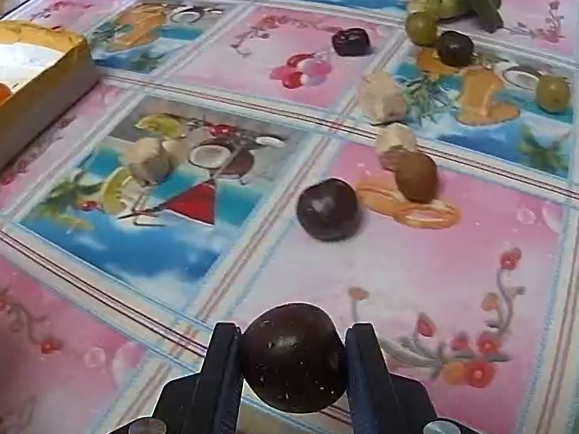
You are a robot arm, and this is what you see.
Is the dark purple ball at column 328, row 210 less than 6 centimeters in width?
yes

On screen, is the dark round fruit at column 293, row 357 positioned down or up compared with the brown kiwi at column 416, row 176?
down

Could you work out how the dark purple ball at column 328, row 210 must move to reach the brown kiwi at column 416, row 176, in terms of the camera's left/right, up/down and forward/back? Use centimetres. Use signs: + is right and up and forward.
(+4.1, +1.5, +0.6)

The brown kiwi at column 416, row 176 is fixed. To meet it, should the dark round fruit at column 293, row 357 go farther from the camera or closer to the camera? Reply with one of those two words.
farther

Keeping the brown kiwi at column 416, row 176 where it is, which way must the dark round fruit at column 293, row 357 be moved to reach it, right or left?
right

